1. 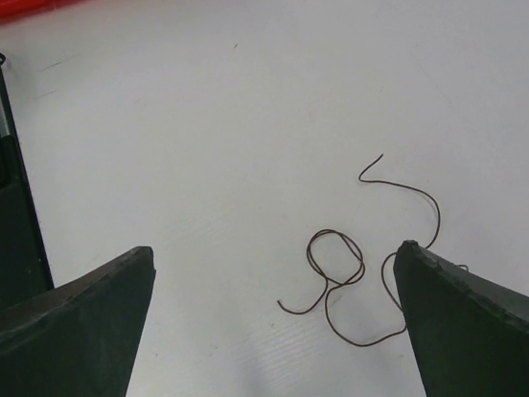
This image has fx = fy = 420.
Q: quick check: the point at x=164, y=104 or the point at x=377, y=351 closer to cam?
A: The point at x=377, y=351
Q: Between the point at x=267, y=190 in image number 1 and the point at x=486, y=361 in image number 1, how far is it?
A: Roughly 34.0 cm
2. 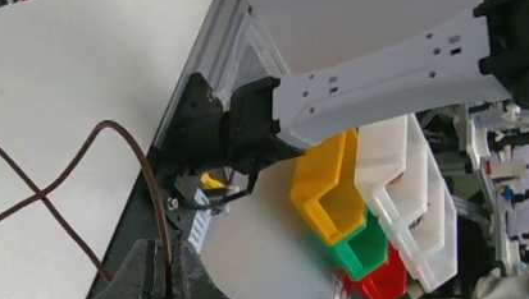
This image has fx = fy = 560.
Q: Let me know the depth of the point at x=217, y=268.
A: Roughly 68.0 cm
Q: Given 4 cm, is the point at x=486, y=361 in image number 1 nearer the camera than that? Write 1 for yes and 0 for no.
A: 0
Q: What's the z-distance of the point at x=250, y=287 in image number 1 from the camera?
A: Roughly 37.9 cm
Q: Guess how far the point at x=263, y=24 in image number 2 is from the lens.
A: Roughly 91.0 cm
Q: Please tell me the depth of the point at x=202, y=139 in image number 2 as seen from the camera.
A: Roughly 61.0 cm
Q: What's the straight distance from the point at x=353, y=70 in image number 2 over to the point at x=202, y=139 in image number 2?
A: Roughly 19.4 cm
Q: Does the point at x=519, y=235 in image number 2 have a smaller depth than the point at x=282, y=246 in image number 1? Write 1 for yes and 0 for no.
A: 0
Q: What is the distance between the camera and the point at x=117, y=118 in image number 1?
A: Roughly 47.0 cm
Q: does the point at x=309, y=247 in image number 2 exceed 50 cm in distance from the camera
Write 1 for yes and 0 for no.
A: 1
